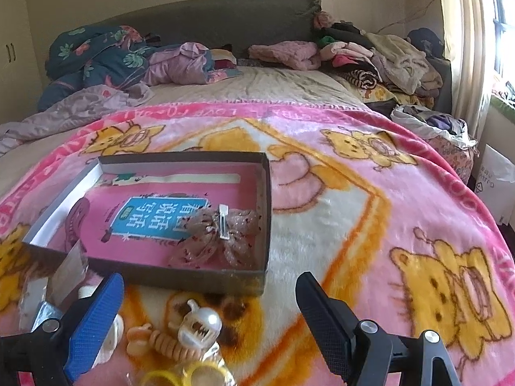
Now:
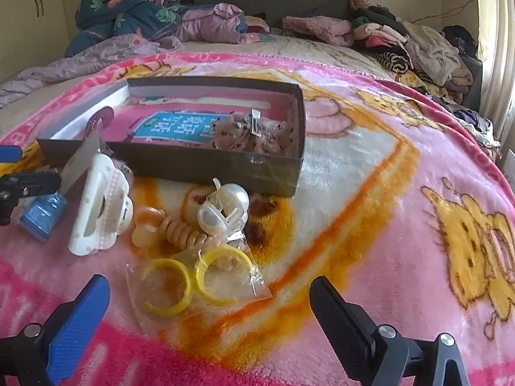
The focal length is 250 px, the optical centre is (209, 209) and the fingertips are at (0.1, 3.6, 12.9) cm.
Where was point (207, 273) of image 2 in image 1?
[192, 379]
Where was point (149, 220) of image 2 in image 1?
[138, 338]
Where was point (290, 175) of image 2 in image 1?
[257, 283]
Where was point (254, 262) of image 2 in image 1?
[230, 365]
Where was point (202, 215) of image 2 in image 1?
[181, 336]
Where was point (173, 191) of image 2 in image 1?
[155, 301]
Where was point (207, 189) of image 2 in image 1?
[185, 296]
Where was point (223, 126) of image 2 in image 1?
[194, 229]
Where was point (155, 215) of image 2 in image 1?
[143, 332]
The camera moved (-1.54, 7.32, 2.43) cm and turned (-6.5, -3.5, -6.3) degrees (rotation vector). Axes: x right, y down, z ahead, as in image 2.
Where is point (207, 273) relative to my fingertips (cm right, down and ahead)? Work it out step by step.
In image 1: (192, 379)
Lens distortion: too large to triangulate
Depth ≈ 16.6 cm
Right of the camera = (x - centre x) * depth / focal length = (207 - 209) * 16.6 / 250 = -0.1 cm
Down from the camera = (y - centre y) * depth / focal length = (273 - 209) * 16.6 / 250 = 4.2 cm
From the fingertips = (right, down, depth) - fingertips = (-0.1, 4.2, 16.6) - (0.1, 3.6, 12.9) = (-0.2, 0.6, 3.7) cm
Between the fingers? no
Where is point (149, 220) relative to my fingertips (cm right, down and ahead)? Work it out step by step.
In image 1: (138, 338)
Lens distortion: too large to triangulate
Depth ≈ 17.9 cm
Right of the camera = (x - centre x) * depth / focal length = (149 - 209) * 17.9 / 250 = -4.3 cm
Down from the camera = (y - centre y) * depth / focal length = (220 - 209) * 17.9 / 250 = 0.8 cm
From the fingertips = (right, down, depth) - fingertips = (-4.3, 0.8, 17.9) - (0.1, 3.6, 12.9) = (-4.4, -2.8, 5.0) cm
Between the fingers? no
